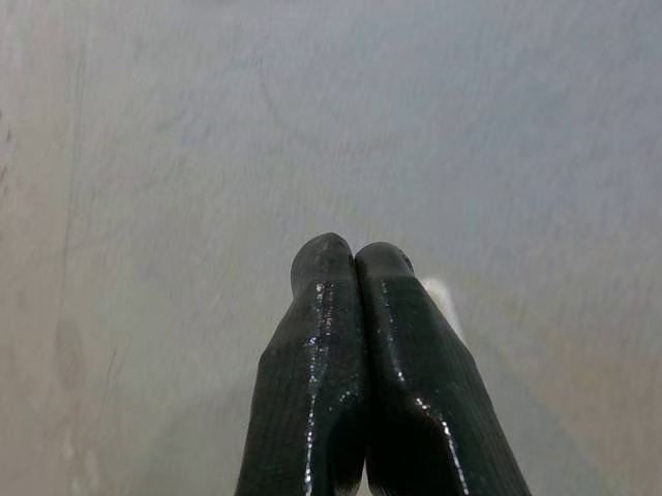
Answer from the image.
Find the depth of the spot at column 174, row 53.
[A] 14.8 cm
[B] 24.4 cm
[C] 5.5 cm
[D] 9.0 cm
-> [B]
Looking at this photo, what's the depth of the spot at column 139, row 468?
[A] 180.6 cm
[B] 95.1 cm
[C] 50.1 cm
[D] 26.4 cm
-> [D]
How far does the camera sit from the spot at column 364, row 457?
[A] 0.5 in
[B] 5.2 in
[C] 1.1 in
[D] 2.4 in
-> [D]
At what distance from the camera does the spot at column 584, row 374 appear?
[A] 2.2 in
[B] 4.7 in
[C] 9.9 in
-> [B]
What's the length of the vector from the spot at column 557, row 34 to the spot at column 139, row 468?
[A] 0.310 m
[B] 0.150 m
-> [A]
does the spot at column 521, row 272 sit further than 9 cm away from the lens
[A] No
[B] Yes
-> [B]
